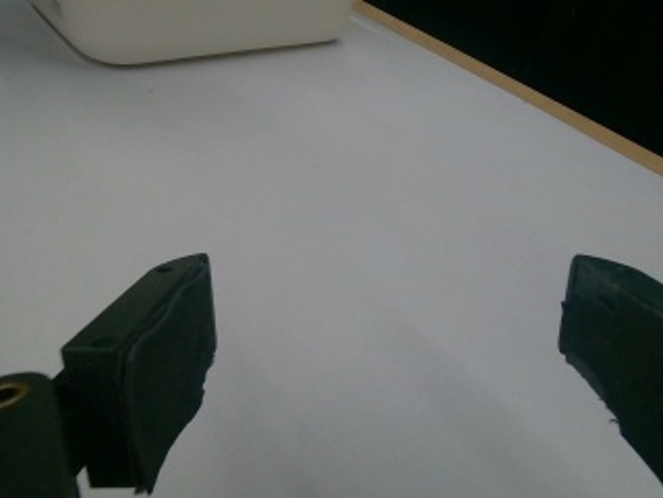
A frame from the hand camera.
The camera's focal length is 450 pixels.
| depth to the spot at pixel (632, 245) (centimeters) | 26.9 |
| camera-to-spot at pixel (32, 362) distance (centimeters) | 15.7 |
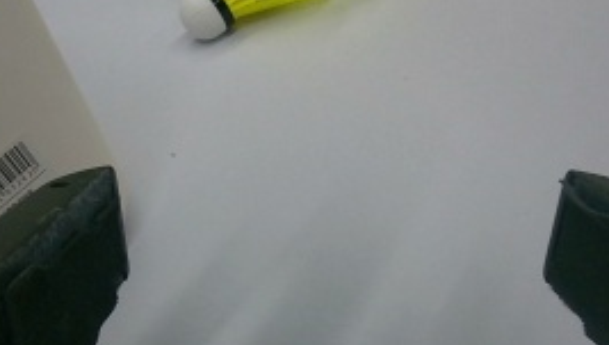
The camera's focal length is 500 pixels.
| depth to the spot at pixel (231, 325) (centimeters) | 15.2 |
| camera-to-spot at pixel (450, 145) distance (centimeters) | 19.6 |
